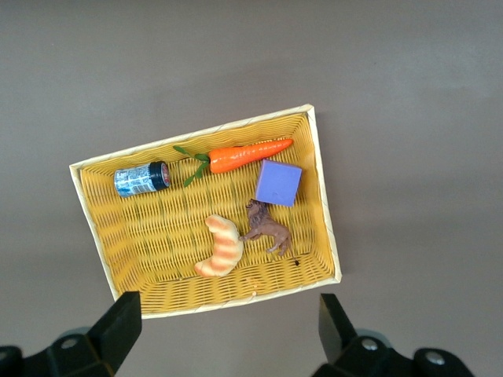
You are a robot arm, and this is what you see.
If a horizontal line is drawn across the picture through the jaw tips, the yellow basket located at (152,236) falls above it.
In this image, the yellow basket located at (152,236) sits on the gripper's left.
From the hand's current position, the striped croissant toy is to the left.
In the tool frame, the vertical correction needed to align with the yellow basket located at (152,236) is 7.0 centimetres down.
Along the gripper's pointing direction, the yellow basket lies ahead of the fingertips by 38.7 centimetres.
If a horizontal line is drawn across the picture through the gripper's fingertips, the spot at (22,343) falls below it.
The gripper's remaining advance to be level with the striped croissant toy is 34.8 centimetres.
